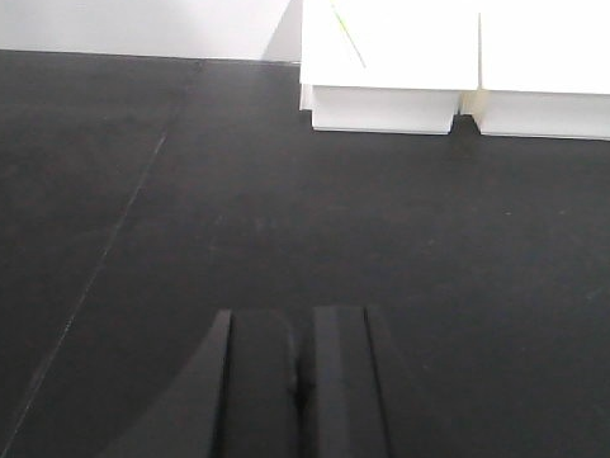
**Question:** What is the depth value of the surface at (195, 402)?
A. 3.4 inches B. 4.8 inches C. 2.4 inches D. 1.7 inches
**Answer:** A

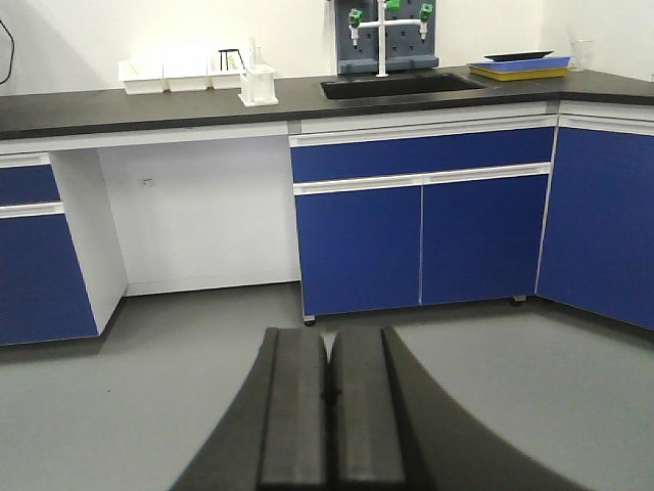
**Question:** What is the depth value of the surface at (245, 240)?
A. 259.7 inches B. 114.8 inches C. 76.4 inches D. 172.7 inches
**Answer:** C

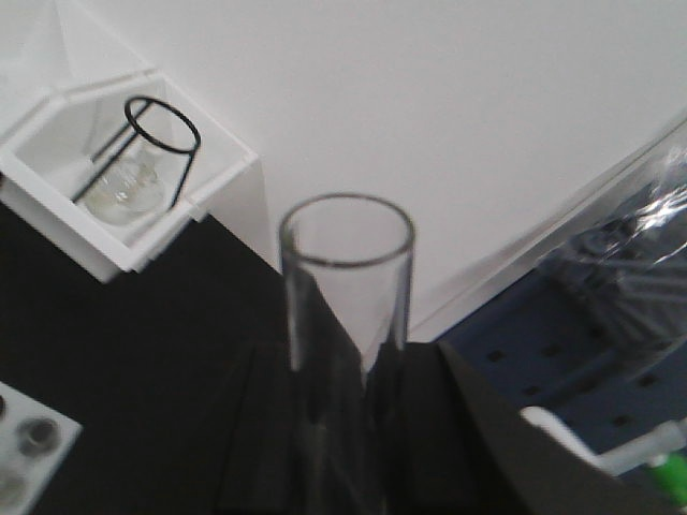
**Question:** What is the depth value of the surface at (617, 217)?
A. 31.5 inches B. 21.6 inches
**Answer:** B

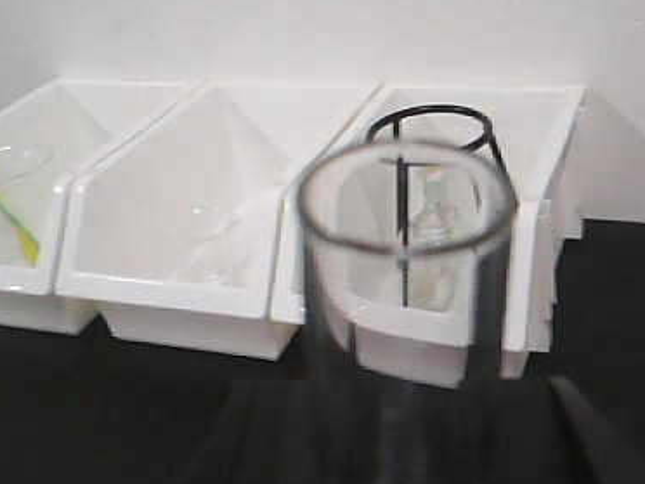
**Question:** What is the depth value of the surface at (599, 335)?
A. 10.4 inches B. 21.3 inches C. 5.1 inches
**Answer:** B

